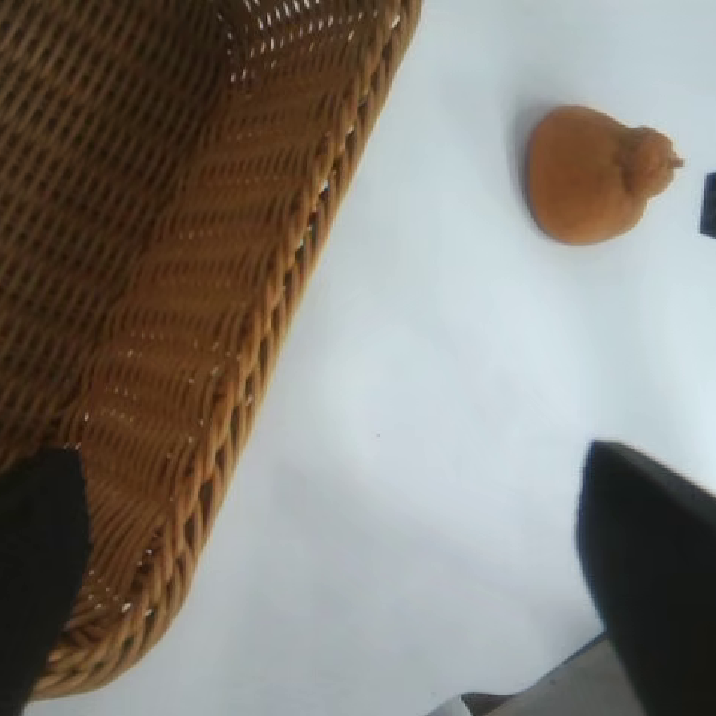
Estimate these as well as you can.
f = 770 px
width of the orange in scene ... 7.6 centimeters
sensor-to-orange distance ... 43.9 centimeters
